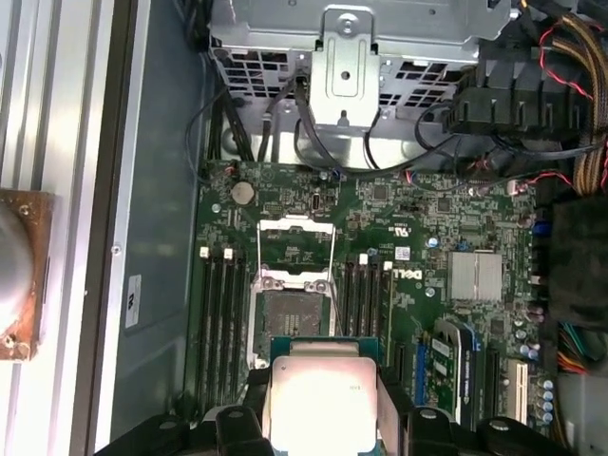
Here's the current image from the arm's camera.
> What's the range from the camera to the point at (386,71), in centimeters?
Roughly 28.9 cm from the viewpoint.
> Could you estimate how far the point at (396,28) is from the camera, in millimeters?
Looks like 266 mm.
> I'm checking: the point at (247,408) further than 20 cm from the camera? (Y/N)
N
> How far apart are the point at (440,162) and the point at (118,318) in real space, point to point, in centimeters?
Around 29.8 cm, point to point.
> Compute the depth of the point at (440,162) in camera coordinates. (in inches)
Roughly 13.9 in.
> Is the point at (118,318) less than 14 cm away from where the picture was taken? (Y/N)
N
